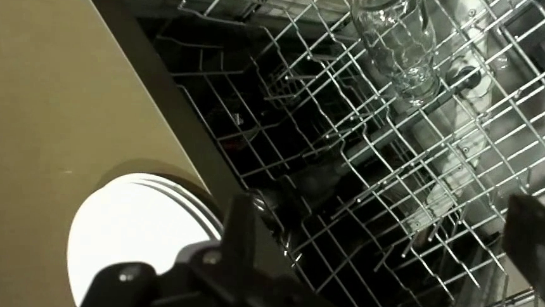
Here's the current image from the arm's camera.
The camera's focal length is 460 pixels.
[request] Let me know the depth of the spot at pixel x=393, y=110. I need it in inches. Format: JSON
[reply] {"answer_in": 24.3}
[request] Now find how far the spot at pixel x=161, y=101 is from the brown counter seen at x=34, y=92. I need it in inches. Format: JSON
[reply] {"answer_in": 6.7}
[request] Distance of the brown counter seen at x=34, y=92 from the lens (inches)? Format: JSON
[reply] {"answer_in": 19.6}
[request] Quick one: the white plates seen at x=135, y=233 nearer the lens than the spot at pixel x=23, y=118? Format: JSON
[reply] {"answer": true}
